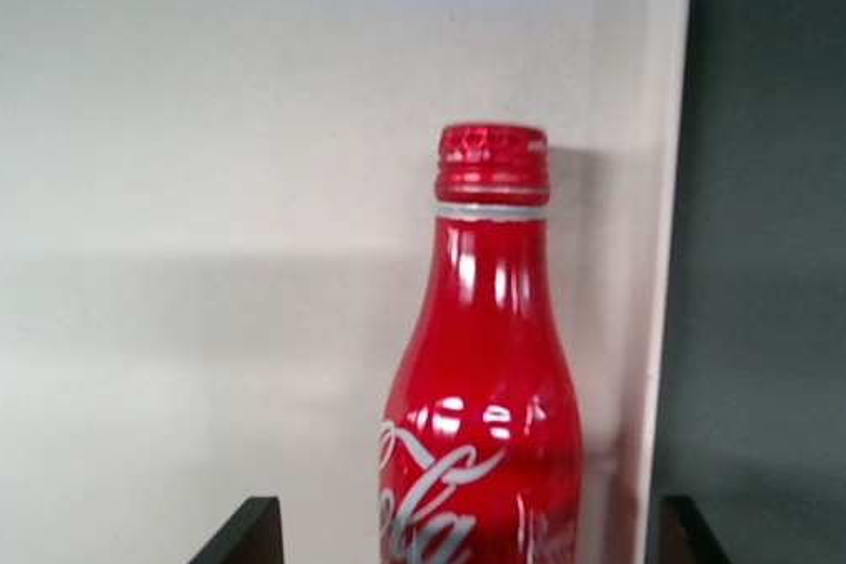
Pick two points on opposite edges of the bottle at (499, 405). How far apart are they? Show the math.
True size: about 4.9 cm
Opposite edges: (387, 405), (575, 405)
Size in pixels = 575 - 387 = 188 px
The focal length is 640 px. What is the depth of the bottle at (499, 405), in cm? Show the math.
Distance from the camera = focal length * true size / size in pixels = 640 * 4.9 / 188 = 16.7 cm
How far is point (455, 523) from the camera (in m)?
0.15
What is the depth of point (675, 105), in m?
0.18
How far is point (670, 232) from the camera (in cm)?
18.6
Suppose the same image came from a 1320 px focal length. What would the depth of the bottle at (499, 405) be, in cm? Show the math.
Distance from the camera = focal length * true size / size in pixels = 1320 * 4.9 / 188 = 34.4 cm
